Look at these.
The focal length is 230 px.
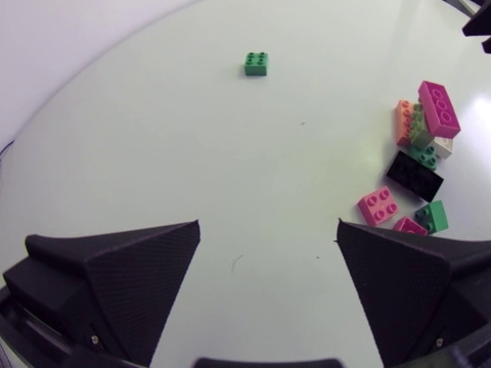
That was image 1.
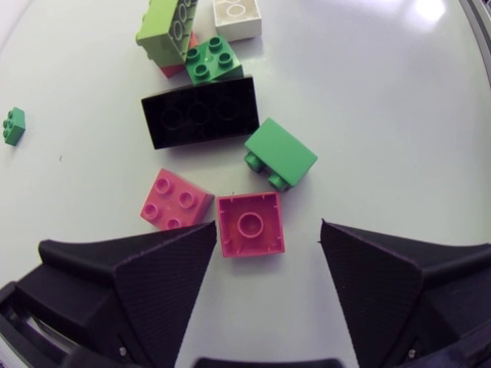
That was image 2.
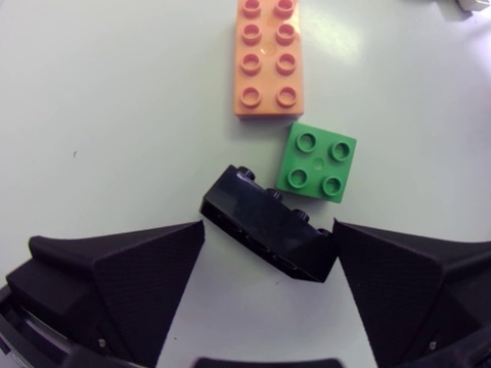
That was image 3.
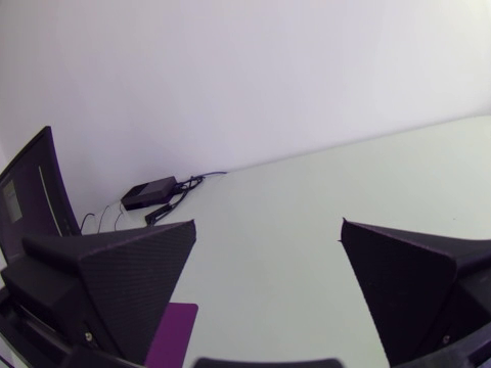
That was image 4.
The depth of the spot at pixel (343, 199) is 20 in.
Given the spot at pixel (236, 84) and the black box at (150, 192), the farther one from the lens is the black box at (150, 192).
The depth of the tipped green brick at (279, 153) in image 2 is 4 in.
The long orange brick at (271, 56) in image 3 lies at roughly 4 in from the camera.
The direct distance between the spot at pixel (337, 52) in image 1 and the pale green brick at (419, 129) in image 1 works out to 8 in.
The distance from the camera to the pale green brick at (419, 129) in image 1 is 7 in.
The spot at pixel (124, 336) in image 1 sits 2 in from the camera.
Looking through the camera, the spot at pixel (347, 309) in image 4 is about 11 in away.
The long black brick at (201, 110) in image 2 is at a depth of 5 in.
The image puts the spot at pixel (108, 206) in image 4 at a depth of 40 in.
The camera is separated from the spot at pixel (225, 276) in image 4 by 17 in.
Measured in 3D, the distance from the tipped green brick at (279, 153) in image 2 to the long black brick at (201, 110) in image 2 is 2 in.
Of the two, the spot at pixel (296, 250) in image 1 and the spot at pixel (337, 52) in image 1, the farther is the spot at pixel (337, 52) in image 1.
